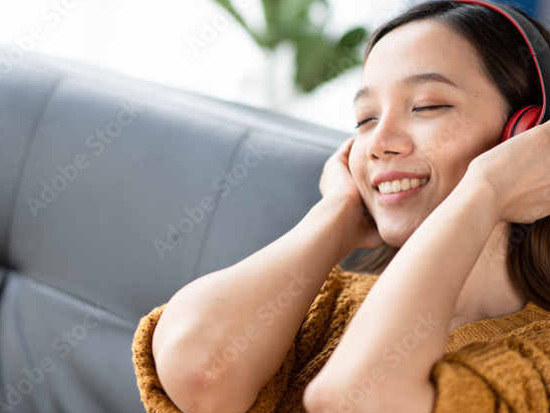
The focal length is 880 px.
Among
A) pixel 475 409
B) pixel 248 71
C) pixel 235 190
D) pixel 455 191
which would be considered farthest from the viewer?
pixel 248 71

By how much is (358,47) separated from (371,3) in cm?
84

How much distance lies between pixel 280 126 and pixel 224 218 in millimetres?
175

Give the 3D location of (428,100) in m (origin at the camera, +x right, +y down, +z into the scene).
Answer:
(0.18, -0.13, 1.04)

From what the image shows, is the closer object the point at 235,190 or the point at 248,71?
the point at 235,190

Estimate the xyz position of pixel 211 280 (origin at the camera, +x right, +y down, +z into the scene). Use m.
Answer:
(-0.08, 0.09, 1.09)

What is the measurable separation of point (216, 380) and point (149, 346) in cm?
11

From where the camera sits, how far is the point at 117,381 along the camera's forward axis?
4.43ft

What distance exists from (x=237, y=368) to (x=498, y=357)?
12.4 inches

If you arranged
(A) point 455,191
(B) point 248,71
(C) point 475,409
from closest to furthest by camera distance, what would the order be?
1. (C) point 475,409
2. (A) point 455,191
3. (B) point 248,71

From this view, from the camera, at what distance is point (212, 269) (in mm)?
1294

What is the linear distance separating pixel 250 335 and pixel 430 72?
38 centimetres

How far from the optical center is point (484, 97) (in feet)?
3.44

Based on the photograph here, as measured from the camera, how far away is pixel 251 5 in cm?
324

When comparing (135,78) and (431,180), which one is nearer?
(431,180)

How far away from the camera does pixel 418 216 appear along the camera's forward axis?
41.5 inches

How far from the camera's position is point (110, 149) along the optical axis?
1434 mm

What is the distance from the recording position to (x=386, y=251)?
50.6 inches

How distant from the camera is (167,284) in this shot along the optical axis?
52.6 inches

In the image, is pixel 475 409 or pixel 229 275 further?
pixel 229 275

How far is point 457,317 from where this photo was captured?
110 centimetres

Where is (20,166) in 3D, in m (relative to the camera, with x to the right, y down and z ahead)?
(-0.43, -0.07, 1.50)

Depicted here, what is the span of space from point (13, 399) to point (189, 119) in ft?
1.80
